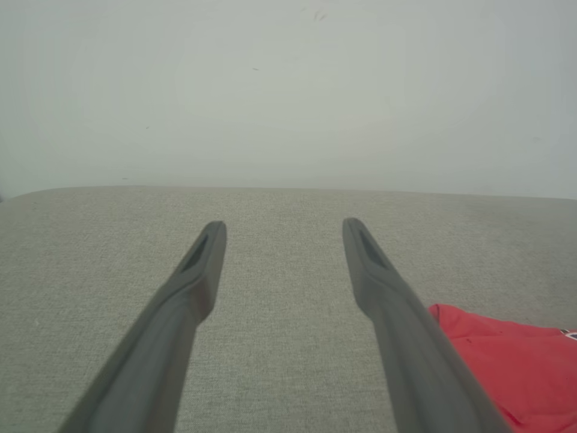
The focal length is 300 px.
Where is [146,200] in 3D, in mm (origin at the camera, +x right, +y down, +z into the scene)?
(-204, -23, 429)

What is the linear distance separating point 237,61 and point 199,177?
251 millimetres

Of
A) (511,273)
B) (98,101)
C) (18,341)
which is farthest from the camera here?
(98,101)

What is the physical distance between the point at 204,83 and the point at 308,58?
0.656ft

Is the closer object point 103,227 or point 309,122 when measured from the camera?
point 103,227

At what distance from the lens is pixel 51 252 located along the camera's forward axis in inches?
12.52

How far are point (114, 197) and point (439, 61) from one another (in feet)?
2.035

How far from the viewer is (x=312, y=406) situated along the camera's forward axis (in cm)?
20.4

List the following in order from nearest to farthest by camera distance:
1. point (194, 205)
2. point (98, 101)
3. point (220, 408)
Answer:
point (220, 408), point (194, 205), point (98, 101)

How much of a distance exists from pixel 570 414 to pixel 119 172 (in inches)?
29.10

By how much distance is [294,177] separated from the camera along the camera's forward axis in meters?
0.660

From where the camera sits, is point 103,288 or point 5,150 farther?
point 5,150

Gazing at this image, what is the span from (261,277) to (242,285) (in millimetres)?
21

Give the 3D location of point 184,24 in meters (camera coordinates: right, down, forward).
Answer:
(-0.179, -0.329, 0.495)

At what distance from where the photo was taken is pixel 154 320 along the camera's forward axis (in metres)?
0.067

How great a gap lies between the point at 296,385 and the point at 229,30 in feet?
1.775

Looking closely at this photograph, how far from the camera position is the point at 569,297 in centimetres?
29.6

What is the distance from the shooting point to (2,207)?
410mm

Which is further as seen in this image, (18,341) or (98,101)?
(98,101)

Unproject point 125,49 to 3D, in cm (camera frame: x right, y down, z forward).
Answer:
(-28.5, -29.4, 50.9)

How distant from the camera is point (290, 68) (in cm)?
54.1

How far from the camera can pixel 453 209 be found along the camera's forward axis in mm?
453

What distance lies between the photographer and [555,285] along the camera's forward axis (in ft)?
1.021
